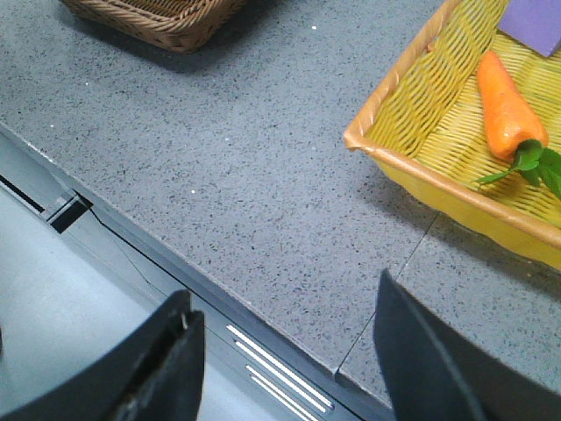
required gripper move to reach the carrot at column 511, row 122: Right 172 mm, up 11 mm and forward 232 mm.
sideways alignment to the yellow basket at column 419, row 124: Right 110 mm.
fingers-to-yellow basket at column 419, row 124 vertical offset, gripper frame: Up 5 mm.
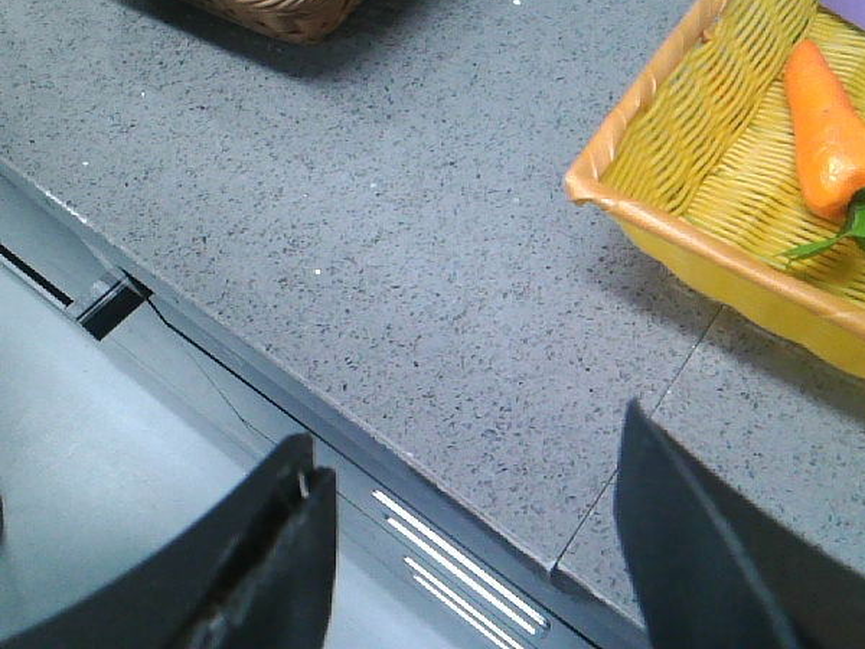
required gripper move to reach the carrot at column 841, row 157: Right 171 mm, up 11 mm and forward 231 mm.
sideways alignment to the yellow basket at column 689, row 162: Right 111 mm.
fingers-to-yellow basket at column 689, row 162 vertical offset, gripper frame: Up 4 mm.
